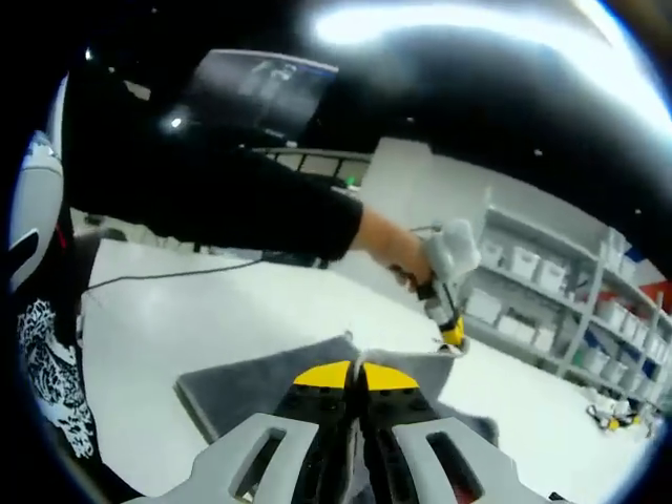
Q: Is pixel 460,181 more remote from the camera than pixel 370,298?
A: yes
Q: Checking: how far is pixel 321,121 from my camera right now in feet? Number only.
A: 10.7
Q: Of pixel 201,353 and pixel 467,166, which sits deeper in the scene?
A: pixel 467,166
